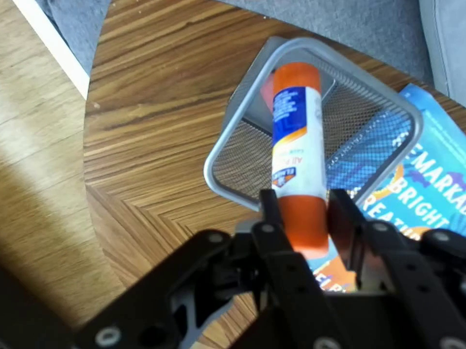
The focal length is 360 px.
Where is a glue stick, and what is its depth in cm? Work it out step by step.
Pixel: (297, 165)
Edge pixels: (272, 161), (323, 159)
Size in pixels = sqrt((323 - 272)^2 + (161 - 159)^2) = 51 px
Actual size: about 2.7 cm
Distance from the camera = focal length * actual size / size in pixels = 360 * 2.7 / 51 = 19.1 cm
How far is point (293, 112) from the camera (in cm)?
19.1
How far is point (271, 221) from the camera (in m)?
0.134
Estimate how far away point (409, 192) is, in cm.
30.7
